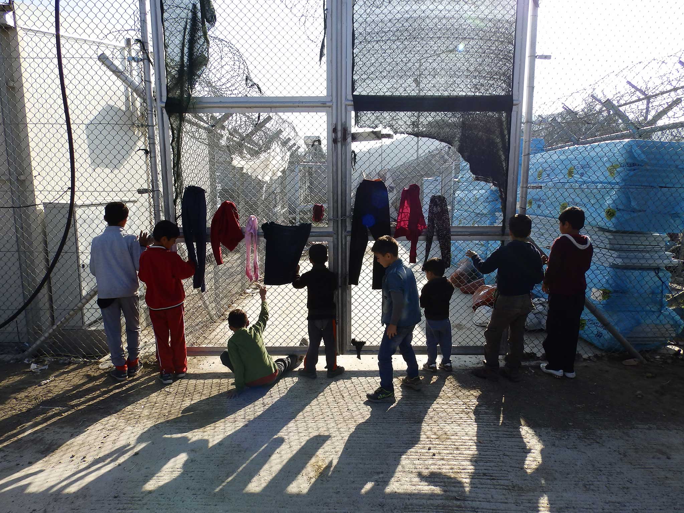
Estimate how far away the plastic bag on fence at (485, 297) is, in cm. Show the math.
Edge pixels: (495, 286), (474, 310)
True size: about 39.1 cm
Size in the image = sqrt((495 - 474)^2 + (310 - 286)^2) = 32 px
Focal length: about 410 px
Distance from the camera = focal length * true size / size in the image = 410 * 39.1 / 32 = 501.0 cm
